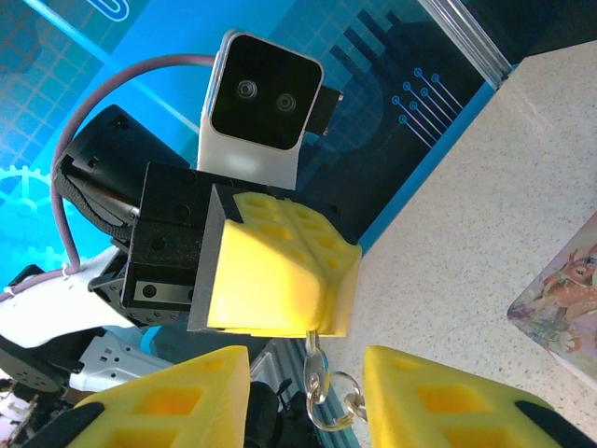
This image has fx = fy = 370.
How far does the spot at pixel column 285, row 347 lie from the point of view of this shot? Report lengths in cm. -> The spot at pixel column 285, row 347 sits about 77.2 cm away.
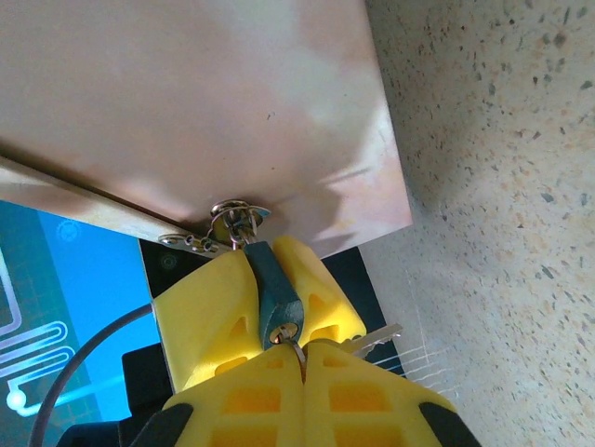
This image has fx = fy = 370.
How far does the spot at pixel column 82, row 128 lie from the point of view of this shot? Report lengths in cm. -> The spot at pixel column 82, row 128 sits about 6.5 cm away.
